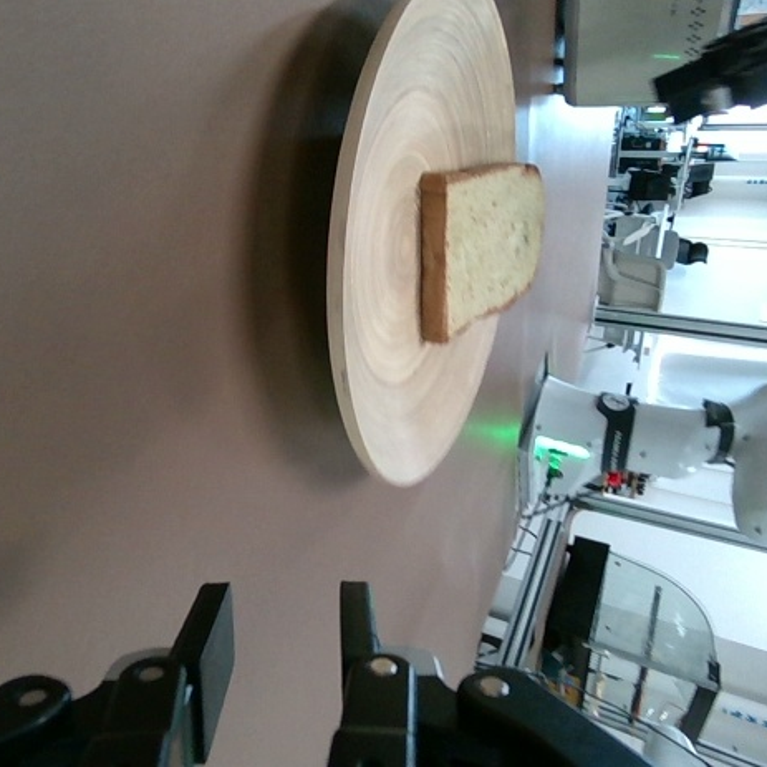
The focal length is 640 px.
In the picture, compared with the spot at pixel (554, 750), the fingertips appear higher.
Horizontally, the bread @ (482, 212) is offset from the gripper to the right.
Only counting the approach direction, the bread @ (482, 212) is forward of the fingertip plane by 29.0 cm.
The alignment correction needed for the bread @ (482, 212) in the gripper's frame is 11.6 cm right and 15.0 cm up.
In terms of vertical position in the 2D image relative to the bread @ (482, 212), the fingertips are further down.
